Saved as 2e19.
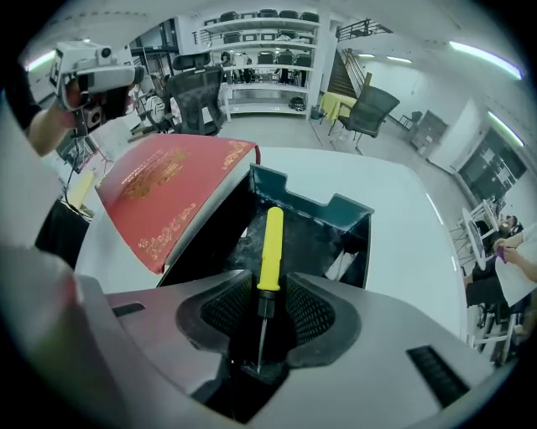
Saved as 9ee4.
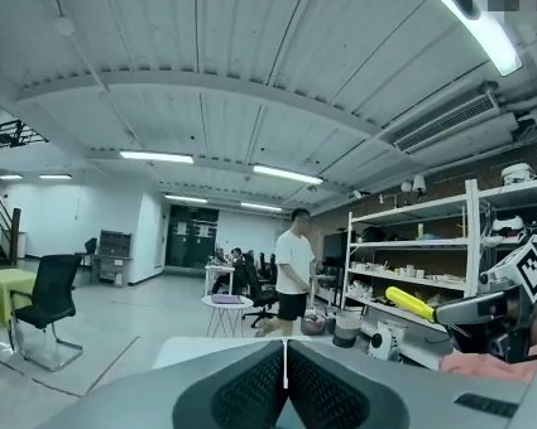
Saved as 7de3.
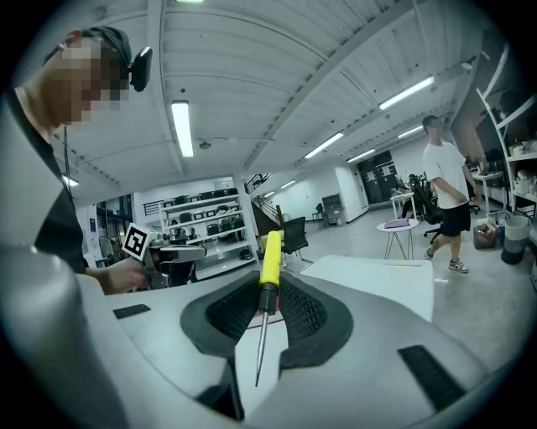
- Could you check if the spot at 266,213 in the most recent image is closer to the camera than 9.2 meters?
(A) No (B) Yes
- (B) Yes
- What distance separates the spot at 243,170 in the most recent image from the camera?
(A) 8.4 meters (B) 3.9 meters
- (B) 3.9 meters
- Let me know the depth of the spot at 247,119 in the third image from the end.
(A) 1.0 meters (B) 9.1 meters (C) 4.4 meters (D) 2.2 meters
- (D) 2.2 meters
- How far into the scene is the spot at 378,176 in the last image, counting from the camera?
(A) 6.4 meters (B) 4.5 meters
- (B) 4.5 meters
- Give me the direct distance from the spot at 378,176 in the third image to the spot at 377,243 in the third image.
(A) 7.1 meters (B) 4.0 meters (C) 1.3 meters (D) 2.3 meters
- (B) 4.0 meters
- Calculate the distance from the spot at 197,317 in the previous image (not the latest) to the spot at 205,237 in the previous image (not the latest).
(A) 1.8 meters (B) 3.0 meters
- (B) 3.0 meters
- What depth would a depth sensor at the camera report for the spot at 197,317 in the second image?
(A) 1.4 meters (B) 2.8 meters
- (B) 2.8 meters
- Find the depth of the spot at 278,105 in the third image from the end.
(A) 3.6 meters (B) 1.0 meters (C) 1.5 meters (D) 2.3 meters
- (D) 2.3 meters
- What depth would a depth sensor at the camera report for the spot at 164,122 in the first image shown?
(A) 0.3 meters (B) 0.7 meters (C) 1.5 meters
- (C) 1.5 meters
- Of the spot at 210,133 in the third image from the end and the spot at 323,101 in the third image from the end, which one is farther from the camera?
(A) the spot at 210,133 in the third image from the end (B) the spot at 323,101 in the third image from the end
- (B) the spot at 323,101 in the third image from the end
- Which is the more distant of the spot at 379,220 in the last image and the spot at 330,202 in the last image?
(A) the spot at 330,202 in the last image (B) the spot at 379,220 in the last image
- (A) the spot at 330,202 in the last image
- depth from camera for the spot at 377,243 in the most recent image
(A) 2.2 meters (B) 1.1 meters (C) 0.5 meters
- (A) 2.2 meters
